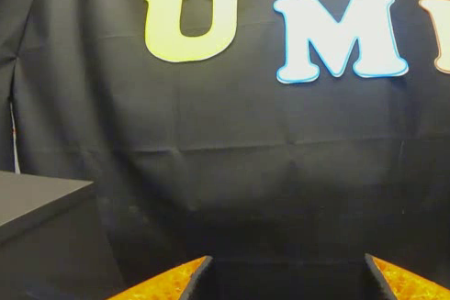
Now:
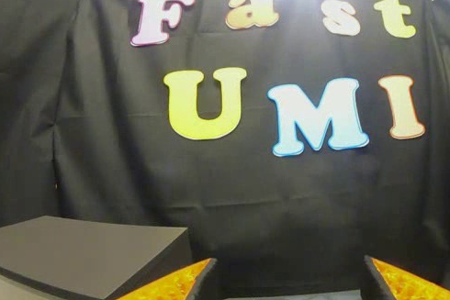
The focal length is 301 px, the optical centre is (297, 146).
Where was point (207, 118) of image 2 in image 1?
[192, 35]
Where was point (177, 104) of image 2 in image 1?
[156, 20]
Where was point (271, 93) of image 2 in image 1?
[278, 4]
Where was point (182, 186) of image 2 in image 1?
[155, 123]
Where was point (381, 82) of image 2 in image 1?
[422, 2]
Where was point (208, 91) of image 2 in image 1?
[196, 4]
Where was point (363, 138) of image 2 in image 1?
[400, 65]
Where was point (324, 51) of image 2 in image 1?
out of view
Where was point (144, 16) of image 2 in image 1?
out of view
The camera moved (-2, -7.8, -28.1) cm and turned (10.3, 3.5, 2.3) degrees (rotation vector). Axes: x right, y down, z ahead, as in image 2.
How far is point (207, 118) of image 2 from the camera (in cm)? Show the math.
Same point in image 1: (192, 35)
Lens distortion: too large to triangulate
Estimated depth ≈ 104.4 cm
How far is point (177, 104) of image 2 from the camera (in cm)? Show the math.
Same point in image 1: (156, 20)
Lens distortion: too large to triangulate
Estimated depth ≈ 104.1 cm
